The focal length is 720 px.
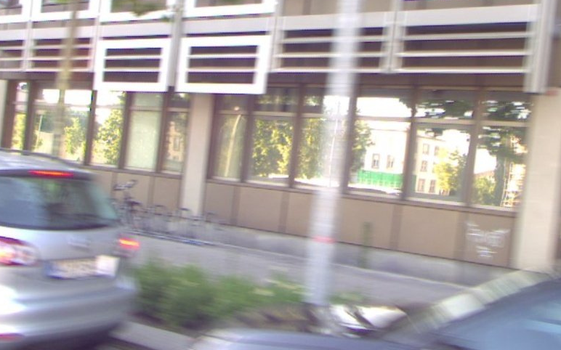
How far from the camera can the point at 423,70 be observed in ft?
40.1

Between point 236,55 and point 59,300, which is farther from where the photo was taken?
point 236,55

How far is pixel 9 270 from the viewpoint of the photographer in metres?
4.69

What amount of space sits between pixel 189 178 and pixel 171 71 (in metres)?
2.40

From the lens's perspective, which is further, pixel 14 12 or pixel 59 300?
pixel 14 12

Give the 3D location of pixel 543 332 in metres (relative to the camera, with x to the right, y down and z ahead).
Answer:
(1.48, 0.85, 4.04)

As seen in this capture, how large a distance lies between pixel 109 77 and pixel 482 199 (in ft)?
31.9

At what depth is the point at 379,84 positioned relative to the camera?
13.9 m

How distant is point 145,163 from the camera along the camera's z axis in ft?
56.9

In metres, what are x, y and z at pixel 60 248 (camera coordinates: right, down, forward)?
(-1.54, 0.50, 4.95)

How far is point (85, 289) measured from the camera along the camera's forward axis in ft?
16.8

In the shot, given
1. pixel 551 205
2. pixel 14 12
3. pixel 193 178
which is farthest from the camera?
pixel 14 12

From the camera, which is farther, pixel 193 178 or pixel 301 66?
pixel 193 178

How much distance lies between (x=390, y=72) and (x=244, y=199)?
4.42 meters

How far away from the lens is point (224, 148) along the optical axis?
16.2 metres

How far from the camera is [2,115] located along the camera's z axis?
20.1 m

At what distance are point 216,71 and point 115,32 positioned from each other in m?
3.21

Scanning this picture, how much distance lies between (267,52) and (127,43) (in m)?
3.79

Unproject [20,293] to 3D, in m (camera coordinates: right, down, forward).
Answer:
(-1.74, 0.76, 4.72)

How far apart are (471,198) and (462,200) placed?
16 centimetres

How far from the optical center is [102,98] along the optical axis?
1838 cm

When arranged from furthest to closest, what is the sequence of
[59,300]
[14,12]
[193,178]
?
[14,12] > [193,178] > [59,300]

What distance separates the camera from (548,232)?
12.0 meters
